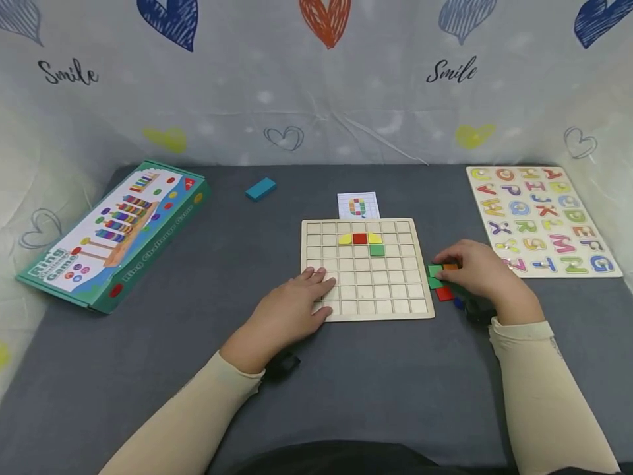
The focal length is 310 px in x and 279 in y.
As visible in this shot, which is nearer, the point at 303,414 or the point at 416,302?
the point at 303,414

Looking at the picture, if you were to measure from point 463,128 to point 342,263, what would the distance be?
0.389 m

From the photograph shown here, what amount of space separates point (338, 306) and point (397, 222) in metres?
0.221

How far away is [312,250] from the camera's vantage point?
58.5 centimetres

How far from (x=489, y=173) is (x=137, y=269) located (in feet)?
2.374

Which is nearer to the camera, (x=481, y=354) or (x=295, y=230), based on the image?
(x=481, y=354)

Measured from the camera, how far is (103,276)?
1.709 feet

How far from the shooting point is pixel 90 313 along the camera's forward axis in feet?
1.753

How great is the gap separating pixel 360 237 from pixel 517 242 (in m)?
0.300

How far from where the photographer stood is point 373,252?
580 millimetres

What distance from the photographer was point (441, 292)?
0.528m

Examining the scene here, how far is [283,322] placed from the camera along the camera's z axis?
0.418m

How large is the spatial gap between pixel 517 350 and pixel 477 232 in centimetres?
26.4

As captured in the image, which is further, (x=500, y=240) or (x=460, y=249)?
(x=500, y=240)

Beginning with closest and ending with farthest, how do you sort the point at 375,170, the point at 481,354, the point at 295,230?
the point at 481,354 → the point at 295,230 → the point at 375,170

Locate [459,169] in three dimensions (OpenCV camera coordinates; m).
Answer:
(0.330, -0.174, 0.700)

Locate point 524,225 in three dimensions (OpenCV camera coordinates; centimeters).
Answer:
(40.9, -2.7, 58.9)

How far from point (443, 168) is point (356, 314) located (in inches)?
17.22

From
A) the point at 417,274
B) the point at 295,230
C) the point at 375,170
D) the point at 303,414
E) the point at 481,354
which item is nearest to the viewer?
the point at 303,414

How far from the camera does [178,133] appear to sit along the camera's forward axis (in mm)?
631

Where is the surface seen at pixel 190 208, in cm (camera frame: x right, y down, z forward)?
(-24.4, -6.3, 62.5)

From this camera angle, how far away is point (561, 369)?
0.373 m

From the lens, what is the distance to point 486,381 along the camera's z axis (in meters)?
0.452
